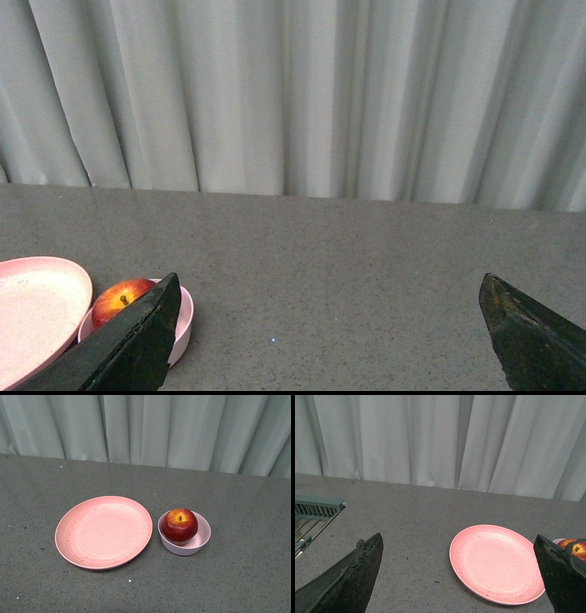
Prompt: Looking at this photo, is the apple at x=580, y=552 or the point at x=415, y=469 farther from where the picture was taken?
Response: The point at x=415, y=469 lies farther out.

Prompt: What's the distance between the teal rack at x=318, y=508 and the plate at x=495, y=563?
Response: ~61.8 centimeters

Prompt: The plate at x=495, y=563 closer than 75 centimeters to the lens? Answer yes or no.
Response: yes

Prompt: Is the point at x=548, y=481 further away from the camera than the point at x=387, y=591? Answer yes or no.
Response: yes

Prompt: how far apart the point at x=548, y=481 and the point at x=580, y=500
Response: Close to 17.8 centimeters.

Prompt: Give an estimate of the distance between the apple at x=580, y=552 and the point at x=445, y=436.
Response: Best guess: 52.2 centimeters.

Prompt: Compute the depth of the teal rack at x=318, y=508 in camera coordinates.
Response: Approximately 64.0 centimeters.

